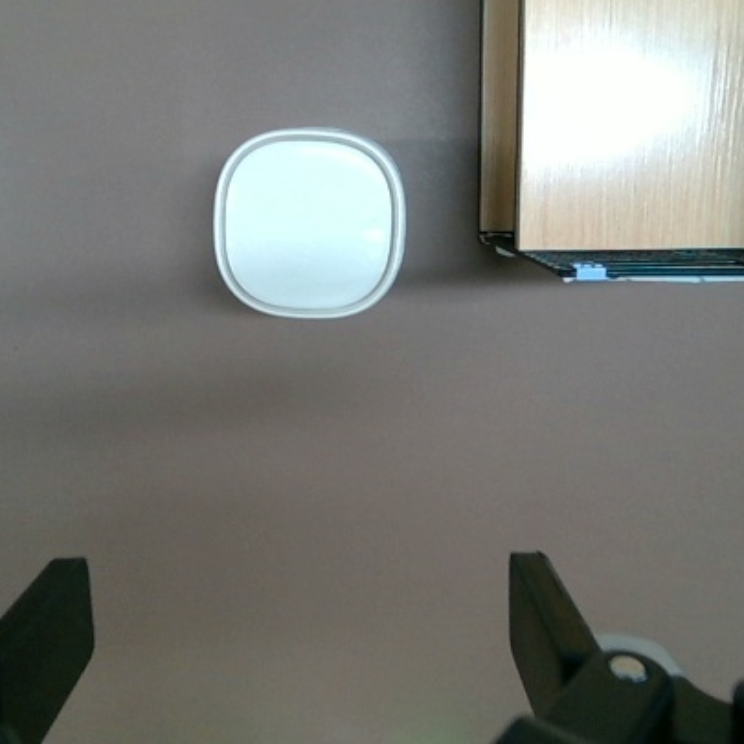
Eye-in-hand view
- Where is the lid vertically relative to where my hand is pointing, in the wrist camera image?
- I'd say 2.9 inches up.
- How far does the arm still need to advance before the fingertips are even with the lid?
- 13.6 inches.
